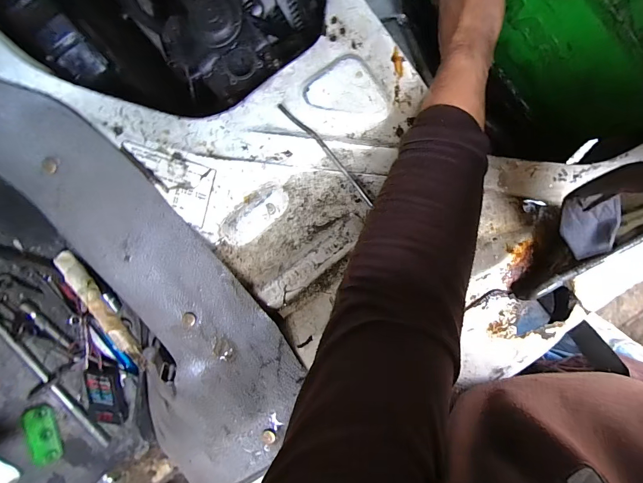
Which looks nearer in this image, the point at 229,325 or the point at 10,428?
the point at 229,325

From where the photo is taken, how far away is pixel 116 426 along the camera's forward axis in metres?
0.58

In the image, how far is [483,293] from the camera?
1.164 ft

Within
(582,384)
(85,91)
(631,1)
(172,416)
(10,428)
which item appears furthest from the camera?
(10,428)

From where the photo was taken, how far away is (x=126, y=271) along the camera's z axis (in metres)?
0.38

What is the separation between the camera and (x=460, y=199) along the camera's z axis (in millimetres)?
295

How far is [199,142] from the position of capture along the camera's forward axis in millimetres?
360

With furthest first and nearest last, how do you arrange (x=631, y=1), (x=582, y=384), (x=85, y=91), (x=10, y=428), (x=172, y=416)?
(x=10, y=428) > (x=172, y=416) > (x=85, y=91) > (x=582, y=384) > (x=631, y=1)

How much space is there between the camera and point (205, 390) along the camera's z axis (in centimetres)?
39.1

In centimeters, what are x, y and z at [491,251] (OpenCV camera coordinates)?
(18.9, 1.1, 36.7)

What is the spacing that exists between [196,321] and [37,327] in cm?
37.4

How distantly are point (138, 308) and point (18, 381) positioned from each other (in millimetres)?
348

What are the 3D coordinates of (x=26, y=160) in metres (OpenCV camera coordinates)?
(-0.324, -0.089, 0.363)

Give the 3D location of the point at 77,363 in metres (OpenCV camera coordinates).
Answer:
(-0.418, 0.209, 0.568)

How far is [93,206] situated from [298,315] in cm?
26.0

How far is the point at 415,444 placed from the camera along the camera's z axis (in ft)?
0.64

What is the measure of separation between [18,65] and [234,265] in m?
0.29

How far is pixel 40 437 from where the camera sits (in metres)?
0.55

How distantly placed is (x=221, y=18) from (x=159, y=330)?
0.37 m

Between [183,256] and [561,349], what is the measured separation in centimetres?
51.3

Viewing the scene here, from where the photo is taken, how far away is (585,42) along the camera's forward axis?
33.0 centimetres

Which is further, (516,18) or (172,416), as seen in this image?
(172,416)

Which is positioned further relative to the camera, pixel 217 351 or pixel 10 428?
pixel 10 428
